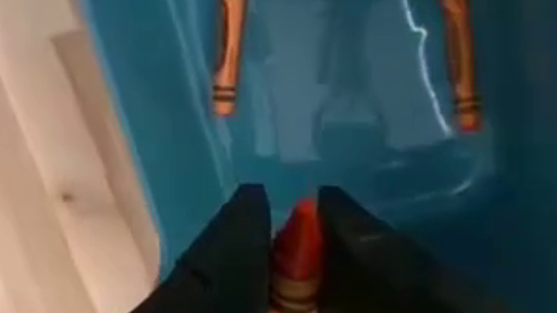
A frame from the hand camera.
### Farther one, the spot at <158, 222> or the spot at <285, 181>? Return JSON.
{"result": "spot at <285, 181>"}

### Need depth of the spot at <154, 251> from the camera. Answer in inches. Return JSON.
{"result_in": 11.4}

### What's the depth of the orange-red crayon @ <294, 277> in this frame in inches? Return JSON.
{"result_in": 3.8}

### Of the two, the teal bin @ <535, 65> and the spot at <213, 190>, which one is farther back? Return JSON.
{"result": "spot at <213, 190>"}

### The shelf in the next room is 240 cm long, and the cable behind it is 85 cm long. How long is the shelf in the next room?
240 cm

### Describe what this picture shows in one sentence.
A dark two-fingered gripper is at a red-tipped crayon over a shiny blue container that has two orange crayons in it, with a light wooden surface to the left.

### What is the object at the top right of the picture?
An orange crayon

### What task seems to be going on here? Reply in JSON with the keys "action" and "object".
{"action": "picking up or putting down", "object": "crayon"}

